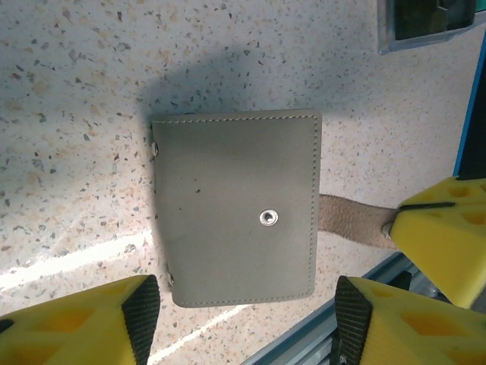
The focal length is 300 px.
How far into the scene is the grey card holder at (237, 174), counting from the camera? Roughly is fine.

14 centimeters or so.

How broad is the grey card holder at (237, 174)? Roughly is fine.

roughly 8 centimeters

